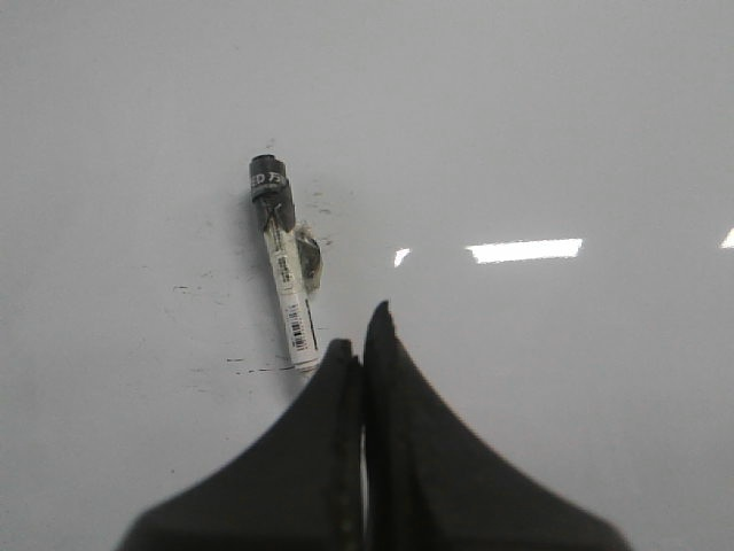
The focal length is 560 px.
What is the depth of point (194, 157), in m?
0.33
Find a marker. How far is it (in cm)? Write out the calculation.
Pixel: (268, 183)
Edge pixels: (263, 155), (306, 371)
Apparent size = sqrt((306 - 263)**2 + (371 - 155)**2) = 220 px
Physical size ~ 11.7 cm
Distance from the camera = focal length * physical size / apparent size = 560 * 11.7 / 220 = 29.8 cm
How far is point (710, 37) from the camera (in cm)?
33.9
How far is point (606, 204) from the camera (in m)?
0.33
